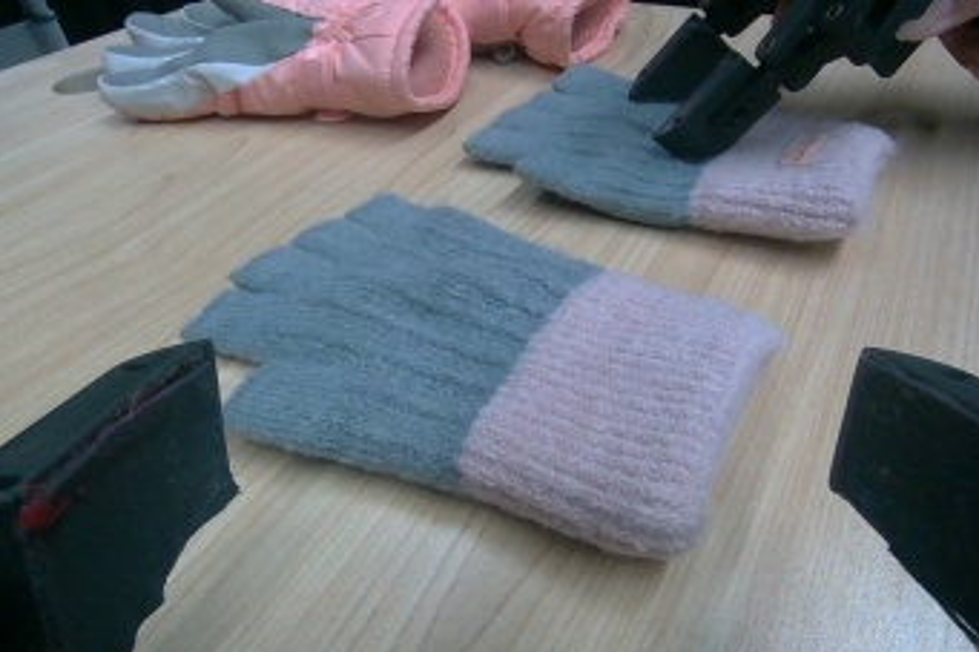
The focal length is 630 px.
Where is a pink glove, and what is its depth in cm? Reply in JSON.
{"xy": [334, 58], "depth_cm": 28.8}
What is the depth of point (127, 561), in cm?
6.9
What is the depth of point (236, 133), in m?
0.314
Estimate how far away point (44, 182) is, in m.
0.289
